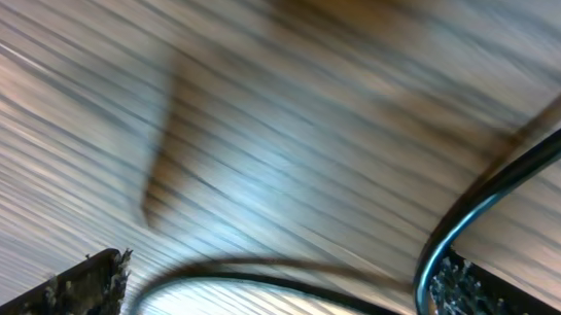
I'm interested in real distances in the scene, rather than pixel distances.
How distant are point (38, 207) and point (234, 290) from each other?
2.63 inches

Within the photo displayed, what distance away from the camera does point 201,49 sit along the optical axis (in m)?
0.068

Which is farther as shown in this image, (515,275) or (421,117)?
(515,275)

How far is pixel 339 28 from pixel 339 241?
0.057 metres

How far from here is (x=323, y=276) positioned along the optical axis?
0.333 ft

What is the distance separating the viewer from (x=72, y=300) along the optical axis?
74 mm

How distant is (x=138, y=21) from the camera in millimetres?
67

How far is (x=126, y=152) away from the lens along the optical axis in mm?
86

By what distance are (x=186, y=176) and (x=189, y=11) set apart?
41 millimetres

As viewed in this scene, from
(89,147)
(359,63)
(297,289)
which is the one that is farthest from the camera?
(297,289)

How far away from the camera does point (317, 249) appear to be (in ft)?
0.314

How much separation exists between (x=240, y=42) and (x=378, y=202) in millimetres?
50

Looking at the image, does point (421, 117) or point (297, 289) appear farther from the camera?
point (297, 289)

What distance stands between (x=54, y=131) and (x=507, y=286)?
113 millimetres

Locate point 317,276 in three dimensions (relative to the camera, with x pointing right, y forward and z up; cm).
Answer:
(1.1, 10.2, -3.6)

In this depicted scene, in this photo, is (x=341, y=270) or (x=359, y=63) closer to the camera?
(x=359, y=63)

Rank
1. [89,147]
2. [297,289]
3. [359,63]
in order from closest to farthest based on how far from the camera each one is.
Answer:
[359,63] < [89,147] < [297,289]

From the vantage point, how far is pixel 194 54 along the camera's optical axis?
0.069m

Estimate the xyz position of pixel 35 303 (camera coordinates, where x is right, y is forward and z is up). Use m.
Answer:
(-0.047, 0.064, -0.028)

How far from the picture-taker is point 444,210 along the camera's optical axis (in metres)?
0.081

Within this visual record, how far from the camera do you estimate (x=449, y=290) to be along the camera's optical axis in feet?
0.282

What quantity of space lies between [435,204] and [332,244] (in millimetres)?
29

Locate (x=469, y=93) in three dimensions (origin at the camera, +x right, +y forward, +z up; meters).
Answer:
(0.037, 0.065, 0.013)
